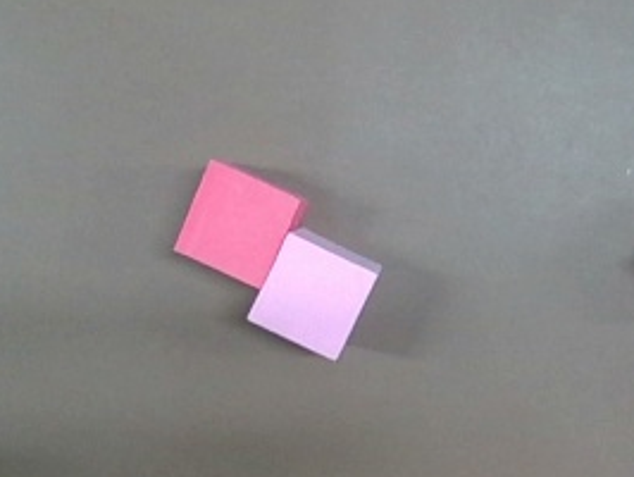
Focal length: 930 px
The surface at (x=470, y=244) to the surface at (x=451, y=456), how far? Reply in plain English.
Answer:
Close to 14.6 cm.
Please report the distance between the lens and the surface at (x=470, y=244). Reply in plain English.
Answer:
Estimated at 61.1 cm.
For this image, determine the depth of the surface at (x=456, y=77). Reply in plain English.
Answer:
Approximately 60.7 cm.
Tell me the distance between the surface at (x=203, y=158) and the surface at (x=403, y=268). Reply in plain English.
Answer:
About 14.9 cm.
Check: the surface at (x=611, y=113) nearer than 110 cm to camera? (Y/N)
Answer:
Y
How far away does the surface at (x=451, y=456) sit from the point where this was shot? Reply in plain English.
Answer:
61.9 cm.
